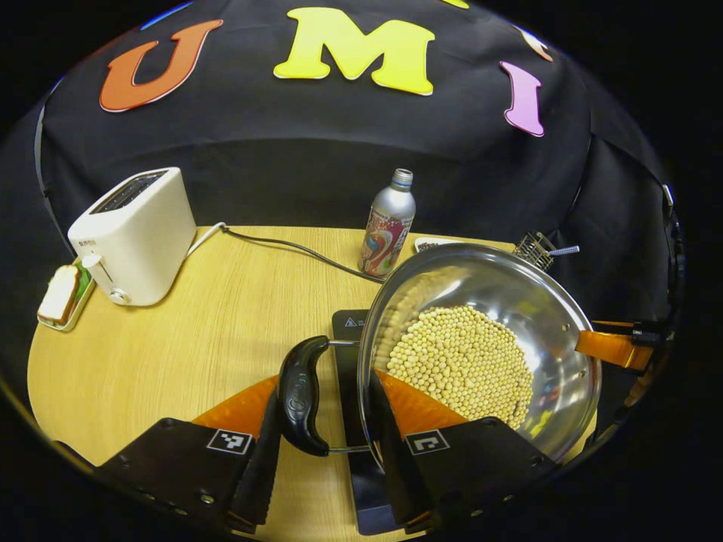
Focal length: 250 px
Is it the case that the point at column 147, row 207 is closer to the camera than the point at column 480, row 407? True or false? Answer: False.
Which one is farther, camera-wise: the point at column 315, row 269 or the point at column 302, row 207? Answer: point at column 302, row 207
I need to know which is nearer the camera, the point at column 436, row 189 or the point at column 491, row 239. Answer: point at column 436, row 189
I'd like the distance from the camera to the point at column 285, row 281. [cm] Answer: 34.9
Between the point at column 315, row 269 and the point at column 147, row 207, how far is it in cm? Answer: 27.9
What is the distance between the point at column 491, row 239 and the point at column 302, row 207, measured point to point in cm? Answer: 59.2
